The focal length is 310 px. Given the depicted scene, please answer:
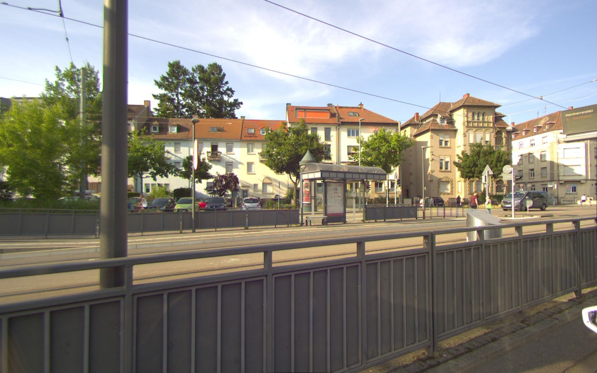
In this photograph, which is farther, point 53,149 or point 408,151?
point 408,151

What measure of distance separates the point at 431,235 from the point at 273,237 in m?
5.90

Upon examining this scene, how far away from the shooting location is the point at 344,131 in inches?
1962

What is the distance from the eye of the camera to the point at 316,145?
126 ft

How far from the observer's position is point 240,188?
4799 cm

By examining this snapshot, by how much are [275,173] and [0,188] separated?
32970 mm

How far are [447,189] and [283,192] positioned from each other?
2769 cm

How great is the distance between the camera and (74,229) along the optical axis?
10.8 metres

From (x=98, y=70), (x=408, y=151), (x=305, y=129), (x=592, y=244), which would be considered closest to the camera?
(x=98, y=70)

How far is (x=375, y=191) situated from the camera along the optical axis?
48.2m

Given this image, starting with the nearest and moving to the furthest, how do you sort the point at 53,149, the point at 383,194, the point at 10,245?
the point at 10,245 < the point at 53,149 < the point at 383,194

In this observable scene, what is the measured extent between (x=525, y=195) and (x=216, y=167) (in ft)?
129

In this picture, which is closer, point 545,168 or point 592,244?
point 592,244

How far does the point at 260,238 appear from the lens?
35.5ft

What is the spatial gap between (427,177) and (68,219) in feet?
166

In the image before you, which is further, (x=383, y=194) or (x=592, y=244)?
(x=383, y=194)

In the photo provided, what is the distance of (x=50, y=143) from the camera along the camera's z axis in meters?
19.1

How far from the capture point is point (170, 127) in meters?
47.9

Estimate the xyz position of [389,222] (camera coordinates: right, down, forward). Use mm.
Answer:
(4316, 1591, 14880)

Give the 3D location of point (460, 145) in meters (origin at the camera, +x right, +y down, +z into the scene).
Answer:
(26.12, -6.86, 50.17)

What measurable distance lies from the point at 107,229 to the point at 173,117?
44.1 meters

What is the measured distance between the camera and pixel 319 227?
12663mm

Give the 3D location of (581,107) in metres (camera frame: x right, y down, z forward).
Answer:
(6.93, -1.94, 7.56)
